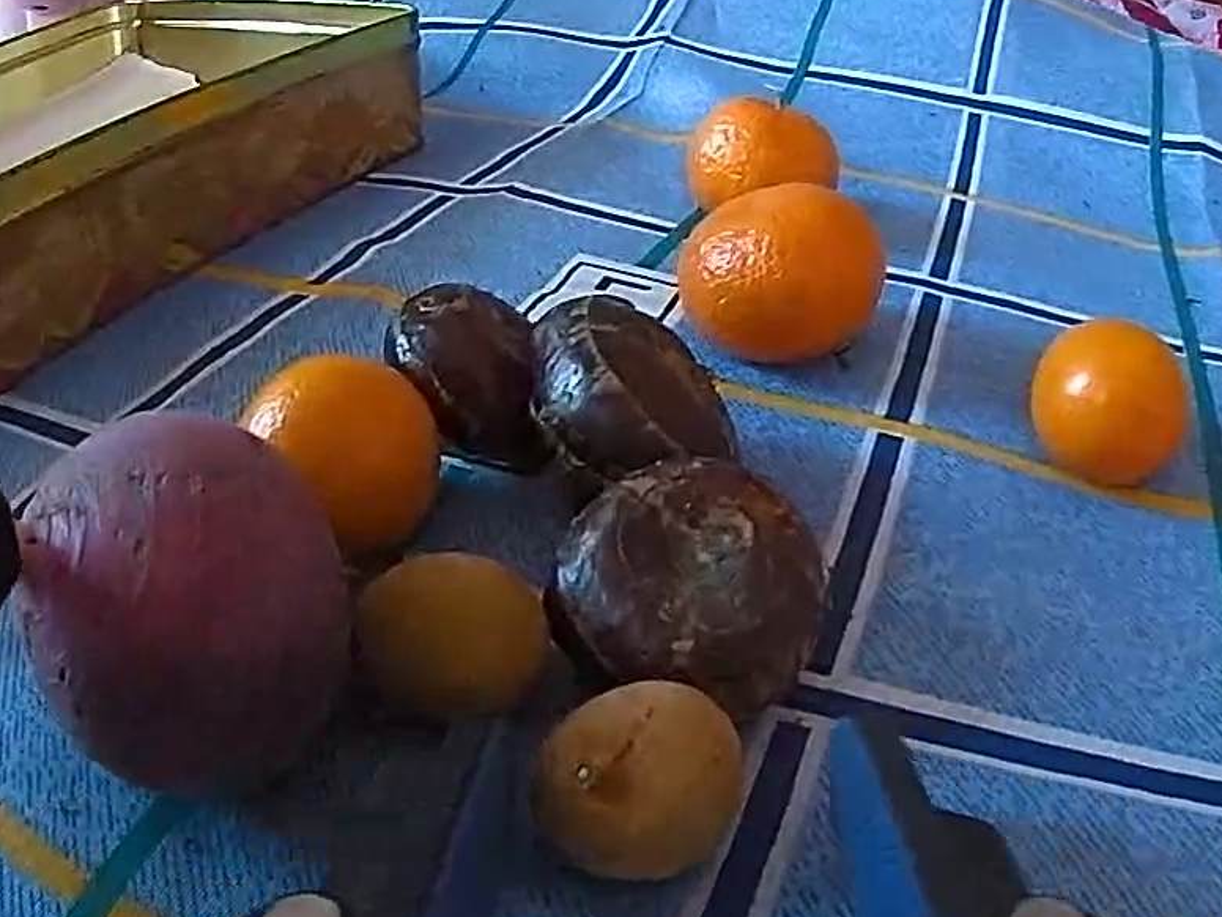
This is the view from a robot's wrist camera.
[request] To increase the gap between the small brown-yellow fruit seen at (640,775) and the purple round fruit seen at (185,583) by moving only the small brown-yellow fruit seen at (640,775), do I sweep it left or right in the image?
[reply] right
[request] If a flashlight at the purple round fruit seen at (185,583) were aimed straight at the small brown-yellow fruit seen at (640,775), which way across the photo would its beam point, right or left?
[reply] right
